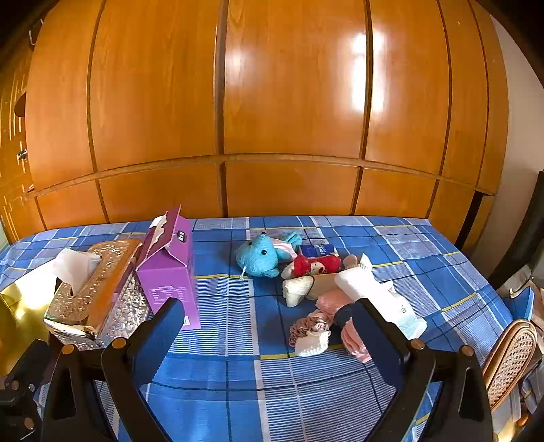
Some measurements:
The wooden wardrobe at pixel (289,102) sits 0.424 meters from the camera.
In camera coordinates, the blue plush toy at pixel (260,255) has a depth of 0.345 meters.
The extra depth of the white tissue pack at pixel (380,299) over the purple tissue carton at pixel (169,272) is 0.038 meters.
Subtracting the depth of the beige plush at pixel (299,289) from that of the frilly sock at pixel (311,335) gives -0.082 meters.
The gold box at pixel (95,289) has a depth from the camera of 0.170 meters.
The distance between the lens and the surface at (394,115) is 0.449 meters.
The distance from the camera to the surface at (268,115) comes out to 0.437 meters.
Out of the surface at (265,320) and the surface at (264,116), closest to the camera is the surface at (265,320).
